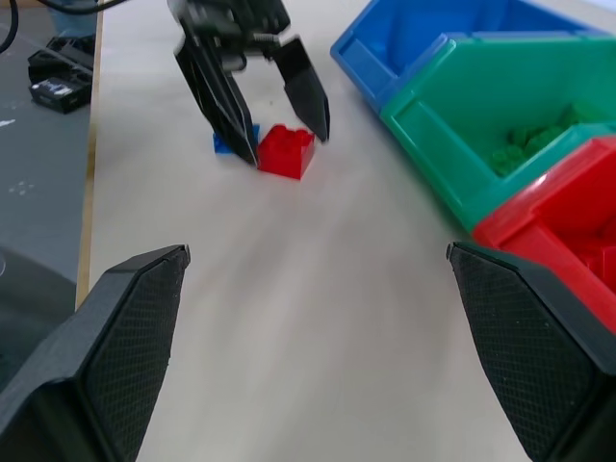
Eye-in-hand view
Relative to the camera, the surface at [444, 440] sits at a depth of 14cm.
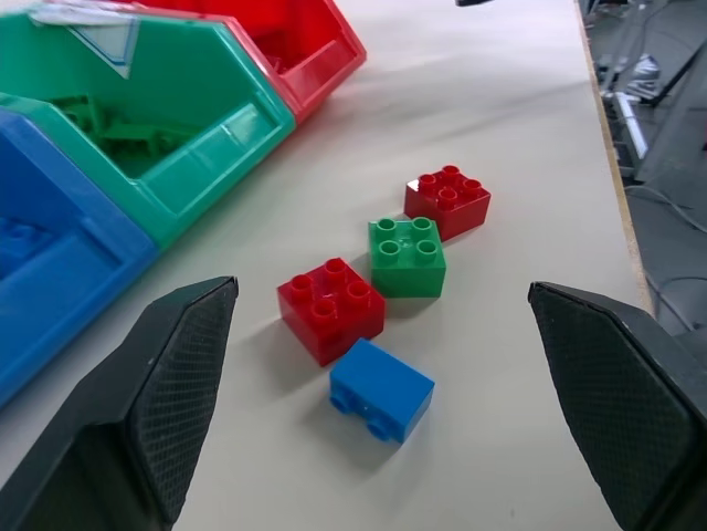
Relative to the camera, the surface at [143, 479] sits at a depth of 6cm.
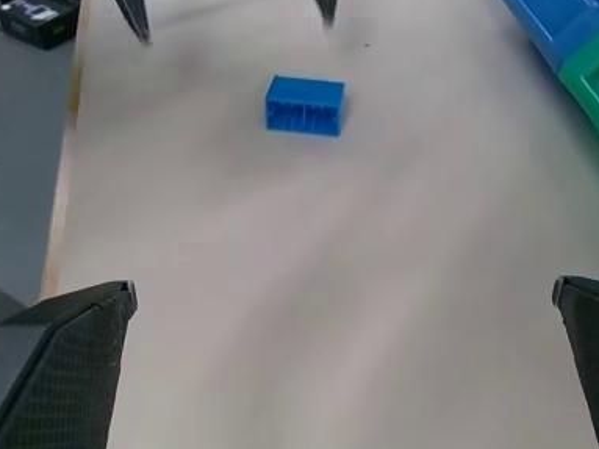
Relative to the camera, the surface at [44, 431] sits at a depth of 7cm.
